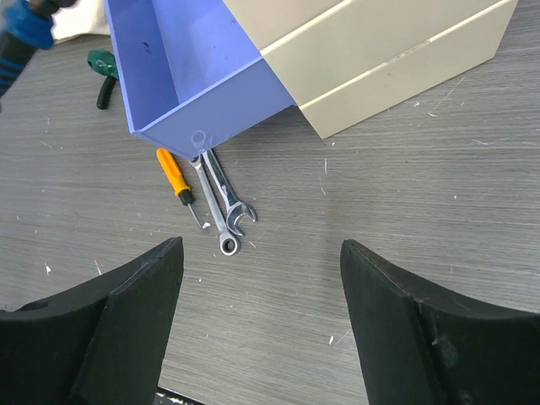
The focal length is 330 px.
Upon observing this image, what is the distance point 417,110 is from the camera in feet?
1.04

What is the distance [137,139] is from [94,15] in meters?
0.21

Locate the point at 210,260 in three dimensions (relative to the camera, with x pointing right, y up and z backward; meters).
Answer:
(-0.063, -0.062, -0.380)

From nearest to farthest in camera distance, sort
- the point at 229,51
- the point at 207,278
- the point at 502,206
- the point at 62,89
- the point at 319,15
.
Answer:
1. the point at 319,15
2. the point at 502,206
3. the point at 229,51
4. the point at 207,278
5. the point at 62,89

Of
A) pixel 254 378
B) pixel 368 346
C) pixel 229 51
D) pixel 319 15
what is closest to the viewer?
pixel 368 346

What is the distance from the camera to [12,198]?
1.810 feet

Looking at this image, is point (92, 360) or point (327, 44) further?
point (327, 44)

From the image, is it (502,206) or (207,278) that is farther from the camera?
(207,278)

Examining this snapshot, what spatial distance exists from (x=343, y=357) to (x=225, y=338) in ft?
0.41

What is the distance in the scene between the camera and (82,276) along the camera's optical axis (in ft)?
1.50

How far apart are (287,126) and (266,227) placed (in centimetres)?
11.4

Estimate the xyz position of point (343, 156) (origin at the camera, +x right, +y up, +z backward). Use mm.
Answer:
(80, 51, -337)

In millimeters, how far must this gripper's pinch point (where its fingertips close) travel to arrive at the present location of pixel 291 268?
198

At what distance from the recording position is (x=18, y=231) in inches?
20.87

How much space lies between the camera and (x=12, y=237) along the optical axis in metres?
0.54

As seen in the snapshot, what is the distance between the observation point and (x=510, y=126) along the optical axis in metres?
0.28

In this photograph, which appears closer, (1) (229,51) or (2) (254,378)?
(1) (229,51)

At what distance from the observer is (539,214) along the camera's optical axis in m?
0.27

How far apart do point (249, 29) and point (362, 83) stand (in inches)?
4.69

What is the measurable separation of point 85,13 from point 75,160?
22.3cm

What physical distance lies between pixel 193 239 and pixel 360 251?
0.972ft

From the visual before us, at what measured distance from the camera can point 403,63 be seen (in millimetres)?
258

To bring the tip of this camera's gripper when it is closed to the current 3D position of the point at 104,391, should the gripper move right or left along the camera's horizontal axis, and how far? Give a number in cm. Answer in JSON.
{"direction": "left", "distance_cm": 3.6}

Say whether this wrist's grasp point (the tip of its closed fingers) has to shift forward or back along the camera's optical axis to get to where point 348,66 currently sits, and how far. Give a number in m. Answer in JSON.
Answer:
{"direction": "forward", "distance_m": 0.091}

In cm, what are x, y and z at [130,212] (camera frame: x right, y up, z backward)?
(-18.0, -0.8, -44.1)

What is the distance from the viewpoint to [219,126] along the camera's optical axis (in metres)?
0.27

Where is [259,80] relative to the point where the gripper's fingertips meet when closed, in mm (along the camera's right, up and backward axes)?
(-2, 105, -81)
